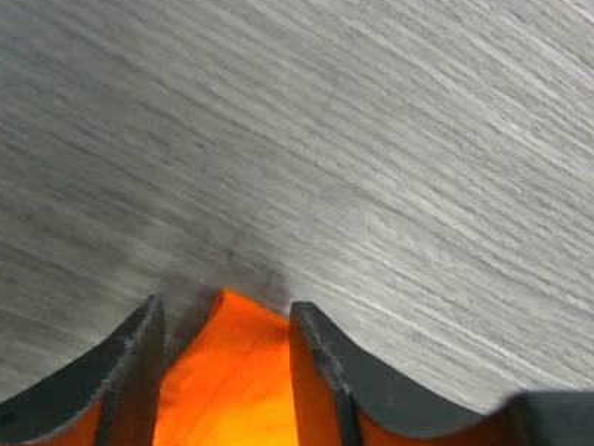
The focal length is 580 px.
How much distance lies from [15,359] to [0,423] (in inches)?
3.18

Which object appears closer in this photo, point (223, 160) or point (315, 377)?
point (315, 377)

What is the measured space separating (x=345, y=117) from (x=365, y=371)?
79 millimetres

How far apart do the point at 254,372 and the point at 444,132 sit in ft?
0.278

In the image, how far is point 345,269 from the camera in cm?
16.4

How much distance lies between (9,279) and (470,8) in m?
0.139

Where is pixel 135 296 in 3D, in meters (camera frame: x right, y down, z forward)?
(-0.042, 0.019, 0.148)

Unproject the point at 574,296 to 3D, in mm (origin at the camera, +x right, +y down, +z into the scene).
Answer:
(87, 23, 189)

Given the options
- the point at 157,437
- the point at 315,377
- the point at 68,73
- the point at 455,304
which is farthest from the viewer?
the point at 455,304

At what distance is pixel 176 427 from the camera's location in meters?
0.157

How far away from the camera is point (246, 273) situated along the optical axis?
0.511ft

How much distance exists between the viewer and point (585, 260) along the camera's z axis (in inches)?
7.40

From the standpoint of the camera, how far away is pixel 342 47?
0.497 feet

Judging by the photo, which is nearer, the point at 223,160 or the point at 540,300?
the point at 223,160

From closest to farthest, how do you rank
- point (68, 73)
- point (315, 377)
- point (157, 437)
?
point (315, 377)
point (68, 73)
point (157, 437)

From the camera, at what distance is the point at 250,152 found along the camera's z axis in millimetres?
150

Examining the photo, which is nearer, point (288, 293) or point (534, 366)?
point (288, 293)

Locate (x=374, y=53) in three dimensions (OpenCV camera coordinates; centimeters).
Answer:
(2.0, -4.4, 15.5)

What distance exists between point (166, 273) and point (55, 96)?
0.051 metres

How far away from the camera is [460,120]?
166 mm

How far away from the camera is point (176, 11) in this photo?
0.138 m

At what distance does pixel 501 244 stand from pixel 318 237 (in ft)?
0.189

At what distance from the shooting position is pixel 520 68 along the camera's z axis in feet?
0.551
